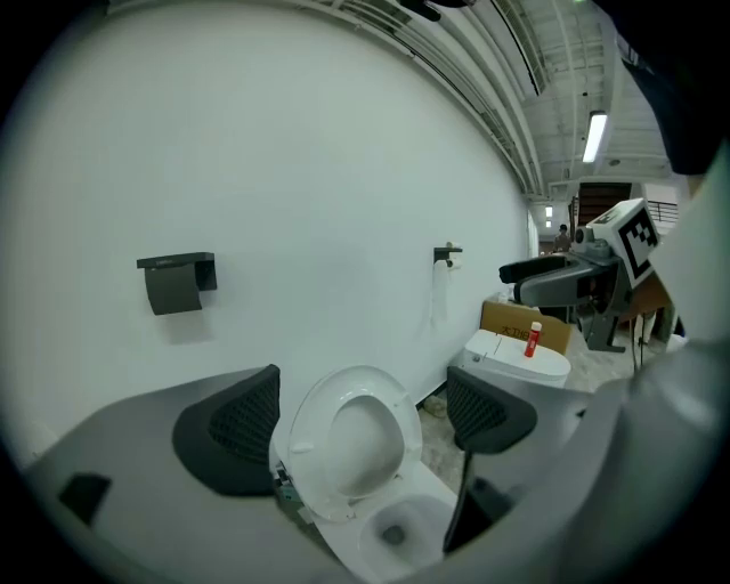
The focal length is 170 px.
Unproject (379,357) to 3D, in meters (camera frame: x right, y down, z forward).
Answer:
(0.067, 0.316, 0.756)

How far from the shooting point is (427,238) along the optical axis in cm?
85.6

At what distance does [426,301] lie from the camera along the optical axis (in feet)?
2.97

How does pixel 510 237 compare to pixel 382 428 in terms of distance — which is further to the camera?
pixel 510 237

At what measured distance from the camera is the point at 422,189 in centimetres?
80.3

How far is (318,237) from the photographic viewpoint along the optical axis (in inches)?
21.30

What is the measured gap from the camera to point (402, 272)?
2.542ft

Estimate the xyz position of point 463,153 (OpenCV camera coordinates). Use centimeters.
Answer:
(80.5, -111.0, 106.0)

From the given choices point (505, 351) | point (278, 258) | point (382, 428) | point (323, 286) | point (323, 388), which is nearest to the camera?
point (323, 388)

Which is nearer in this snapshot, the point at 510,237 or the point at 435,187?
the point at 435,187

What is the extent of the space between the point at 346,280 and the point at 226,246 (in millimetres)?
396

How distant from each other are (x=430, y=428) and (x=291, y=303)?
3.790ft

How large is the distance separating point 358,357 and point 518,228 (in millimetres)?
3508

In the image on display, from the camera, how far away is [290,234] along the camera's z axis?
489 mm

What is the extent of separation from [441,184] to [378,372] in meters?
1.08

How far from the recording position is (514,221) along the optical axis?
217.2 cm

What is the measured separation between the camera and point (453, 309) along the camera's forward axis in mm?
1103

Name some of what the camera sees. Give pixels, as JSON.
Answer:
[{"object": "open bowl", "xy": [395, 529]}, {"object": "upright seat", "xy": [305, 452]}]
